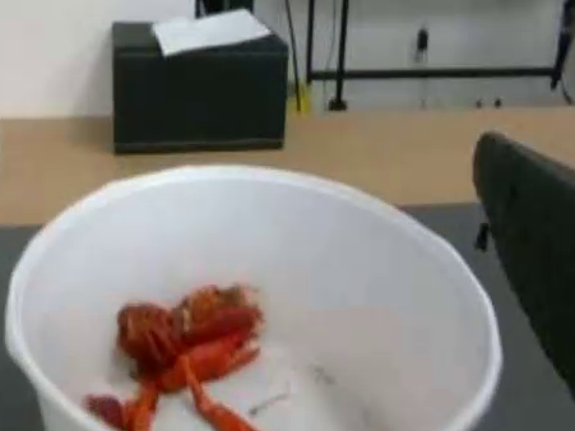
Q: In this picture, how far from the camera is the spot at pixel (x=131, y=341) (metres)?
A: around 0.369 m
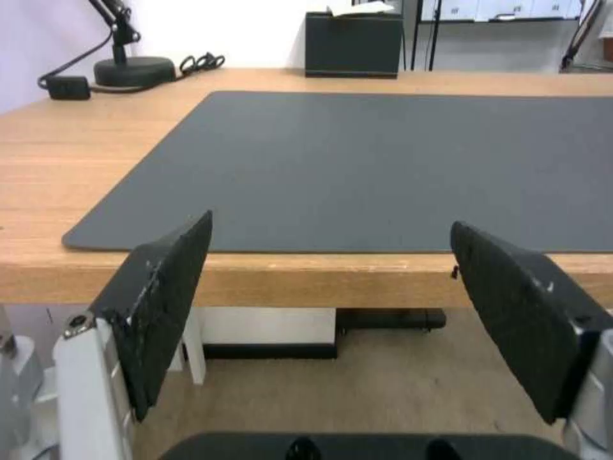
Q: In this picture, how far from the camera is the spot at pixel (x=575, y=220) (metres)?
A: around 0.241 m
